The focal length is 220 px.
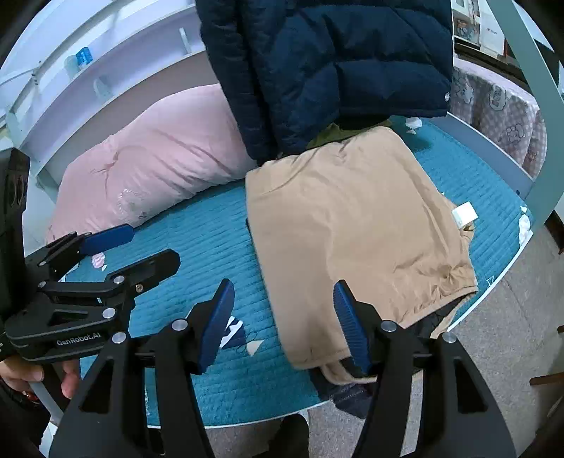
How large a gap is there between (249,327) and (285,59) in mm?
446

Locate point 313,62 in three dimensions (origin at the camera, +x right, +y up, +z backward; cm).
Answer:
(5.4, 29.1, -28.9)

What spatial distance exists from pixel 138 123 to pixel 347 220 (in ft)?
2.350

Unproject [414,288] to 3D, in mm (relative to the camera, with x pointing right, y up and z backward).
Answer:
(132, -57, -185)

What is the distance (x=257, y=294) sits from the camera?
38.6 cm

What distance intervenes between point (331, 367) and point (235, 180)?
0.547 m

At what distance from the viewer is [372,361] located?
0.198 ft

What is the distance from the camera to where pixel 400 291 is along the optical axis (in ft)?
0.599

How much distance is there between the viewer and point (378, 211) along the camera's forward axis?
0.707 feet

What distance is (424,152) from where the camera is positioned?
0.519m

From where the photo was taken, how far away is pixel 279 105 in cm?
32.2

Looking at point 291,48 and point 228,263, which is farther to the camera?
point 228,263

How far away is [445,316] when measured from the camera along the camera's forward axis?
18.0 cm

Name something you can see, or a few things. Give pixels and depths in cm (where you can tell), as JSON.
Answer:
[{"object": "purple shelf", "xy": [126, 57]}, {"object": "white label", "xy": [465, 212], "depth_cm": 19.9}]

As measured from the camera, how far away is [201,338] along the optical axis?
6.9 centimetres

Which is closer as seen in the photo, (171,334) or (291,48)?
(171,334)

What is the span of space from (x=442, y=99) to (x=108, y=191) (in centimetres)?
94.3
